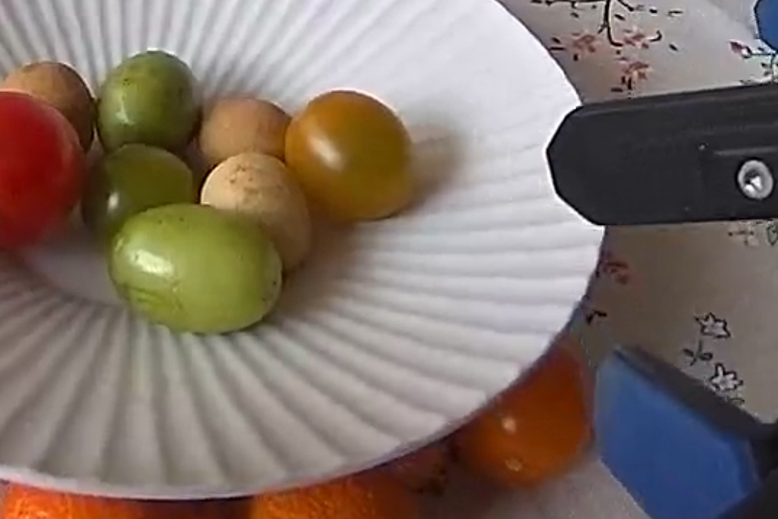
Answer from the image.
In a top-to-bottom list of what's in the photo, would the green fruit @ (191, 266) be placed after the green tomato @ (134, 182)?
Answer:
yes
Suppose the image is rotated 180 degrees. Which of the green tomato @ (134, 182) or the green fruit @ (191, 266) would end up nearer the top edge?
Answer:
the green fruit
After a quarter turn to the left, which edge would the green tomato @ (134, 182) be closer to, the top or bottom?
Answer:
bottom
